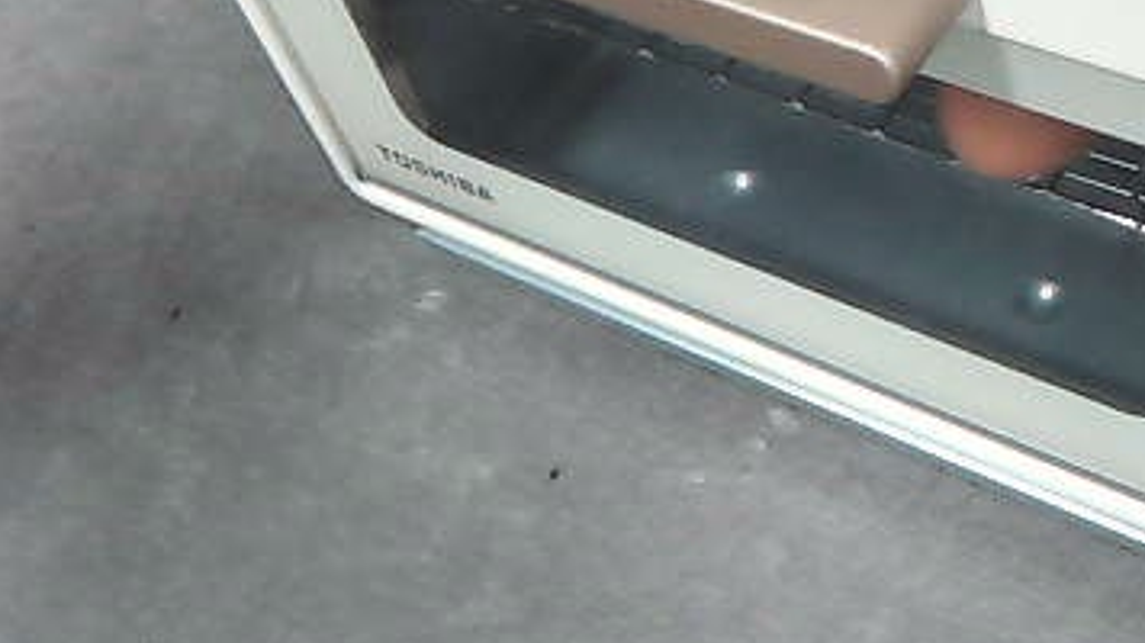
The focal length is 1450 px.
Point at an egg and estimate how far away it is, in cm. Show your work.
Location: (1001, 143)
Edges: (940, 119), (1065, 161)
Apparent size = sqrt((1065 - 940)**2 + (161 - 119)**2) = 132 px
Physical size ~ 2.7 cm
Distance = focal length * physical size / apparent size = 1450 * 2.7 / 132 = 29.7 cm
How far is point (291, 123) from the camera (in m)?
0.497
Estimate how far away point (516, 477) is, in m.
0.420
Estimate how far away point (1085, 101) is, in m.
0.251
